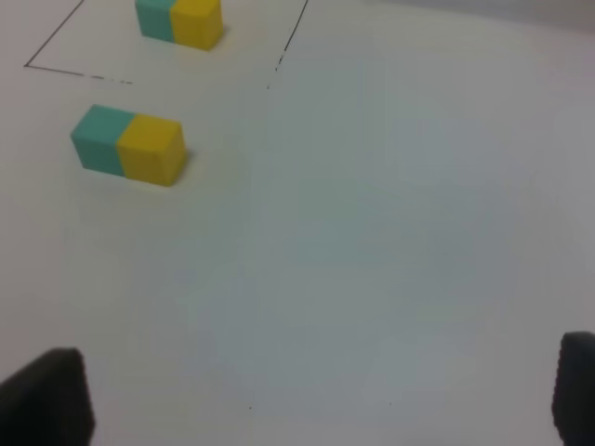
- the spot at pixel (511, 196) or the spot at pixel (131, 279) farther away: The spot at pixel (511, 196)
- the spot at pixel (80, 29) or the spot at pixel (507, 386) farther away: The spot at pixel (80, 29)
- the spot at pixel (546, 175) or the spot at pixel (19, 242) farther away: The spot at pixel (546, 175)
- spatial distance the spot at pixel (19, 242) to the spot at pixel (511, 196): 39.1 cm
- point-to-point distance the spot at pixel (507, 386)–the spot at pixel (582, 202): 19.2 cm
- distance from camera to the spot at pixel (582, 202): 47.7 cm
